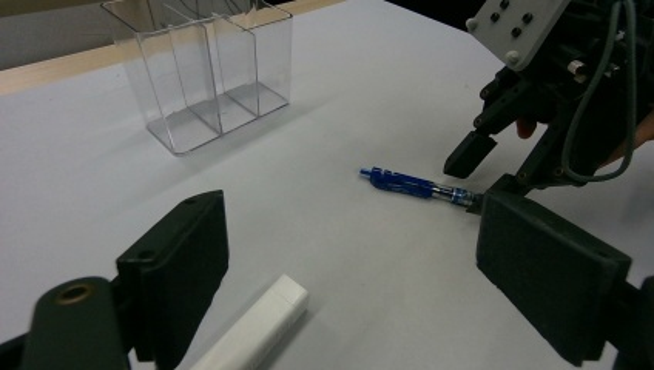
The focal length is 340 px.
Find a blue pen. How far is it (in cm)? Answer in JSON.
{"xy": [387, 181], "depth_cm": 26.6}
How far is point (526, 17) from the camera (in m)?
0.17
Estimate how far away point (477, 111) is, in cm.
36.7
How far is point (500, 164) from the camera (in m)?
0.31
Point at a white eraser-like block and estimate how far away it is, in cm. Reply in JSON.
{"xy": [241, 349], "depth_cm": 15.9}
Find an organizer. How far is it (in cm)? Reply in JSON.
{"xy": [205, 48], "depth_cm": 23.5}
